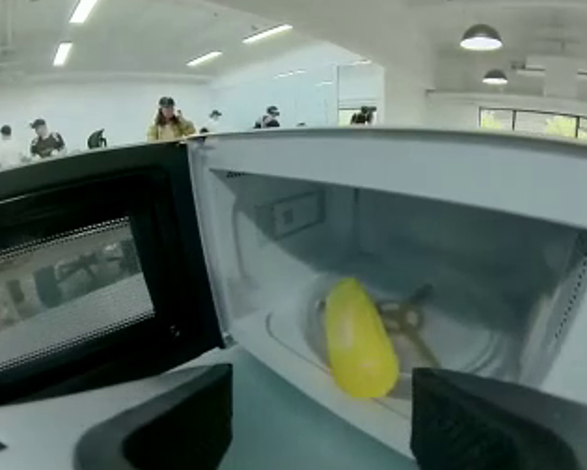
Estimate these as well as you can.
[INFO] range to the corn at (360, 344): 7 inches
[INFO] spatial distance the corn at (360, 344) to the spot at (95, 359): 10 inches
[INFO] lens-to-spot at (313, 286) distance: 14 inches
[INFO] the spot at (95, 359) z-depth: 10 inches
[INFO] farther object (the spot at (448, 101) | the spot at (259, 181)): The spot at (448, 101)
